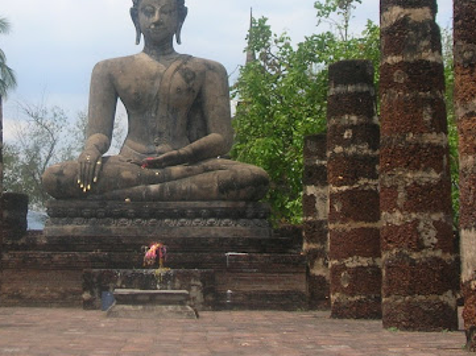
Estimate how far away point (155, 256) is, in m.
15.773
